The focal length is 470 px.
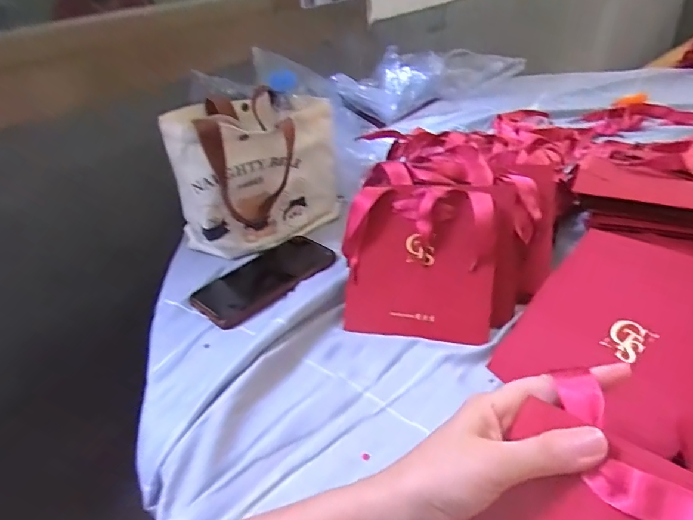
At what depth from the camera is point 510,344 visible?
414mm

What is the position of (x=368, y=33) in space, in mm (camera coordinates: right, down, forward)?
(48, -482, 993)

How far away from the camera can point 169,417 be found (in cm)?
38.5

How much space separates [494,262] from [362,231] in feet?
0.423

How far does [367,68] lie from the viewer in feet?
3.410

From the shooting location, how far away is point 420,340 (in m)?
0.440

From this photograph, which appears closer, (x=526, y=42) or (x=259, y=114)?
(x=259, y=114)

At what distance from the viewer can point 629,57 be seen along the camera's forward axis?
88.39 inches

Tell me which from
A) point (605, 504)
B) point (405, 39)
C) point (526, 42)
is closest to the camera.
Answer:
point (605, 504)

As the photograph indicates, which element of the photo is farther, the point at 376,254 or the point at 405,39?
the point at 405,39

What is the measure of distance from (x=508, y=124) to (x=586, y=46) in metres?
1.403

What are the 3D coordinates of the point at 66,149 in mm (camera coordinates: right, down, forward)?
(-499, -196, 831)

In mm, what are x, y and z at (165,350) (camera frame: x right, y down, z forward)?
(-180, 90, 464)

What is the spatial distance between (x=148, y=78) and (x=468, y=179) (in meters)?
0.734

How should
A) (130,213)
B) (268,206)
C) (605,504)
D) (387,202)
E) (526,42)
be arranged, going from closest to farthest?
1. (605,504)
2. (387,202)
3. (268,206)
4. (130,213)
5. (526,42)

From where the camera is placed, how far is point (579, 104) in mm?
1018

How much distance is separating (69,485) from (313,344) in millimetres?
561

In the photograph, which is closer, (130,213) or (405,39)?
(405,39)

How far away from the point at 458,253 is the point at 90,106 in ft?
2.400

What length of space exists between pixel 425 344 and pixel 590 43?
191.2cm

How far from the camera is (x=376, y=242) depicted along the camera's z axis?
1.530 feet

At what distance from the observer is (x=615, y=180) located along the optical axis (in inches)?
19.83

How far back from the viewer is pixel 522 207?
46.9cm
